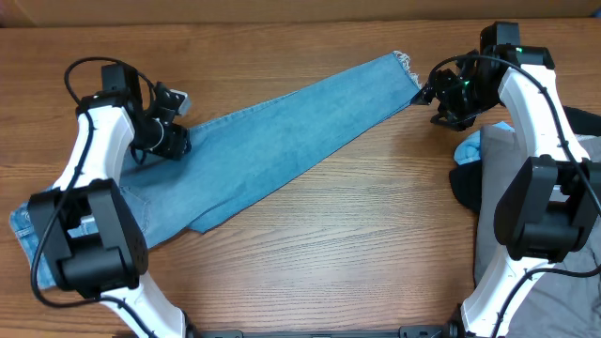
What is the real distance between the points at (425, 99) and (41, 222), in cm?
63.6
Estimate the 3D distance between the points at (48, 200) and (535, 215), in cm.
55.1
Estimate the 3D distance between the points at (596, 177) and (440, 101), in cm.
33.1
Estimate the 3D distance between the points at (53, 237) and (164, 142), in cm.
35.3
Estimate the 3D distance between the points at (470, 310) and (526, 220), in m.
0.230
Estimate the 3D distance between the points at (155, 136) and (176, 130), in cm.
4.7
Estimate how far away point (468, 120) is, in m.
0.799
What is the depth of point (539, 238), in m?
0.517
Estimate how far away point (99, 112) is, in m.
0.601
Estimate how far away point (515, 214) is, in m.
0.518
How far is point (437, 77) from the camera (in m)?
0.803
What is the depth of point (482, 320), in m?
0.644
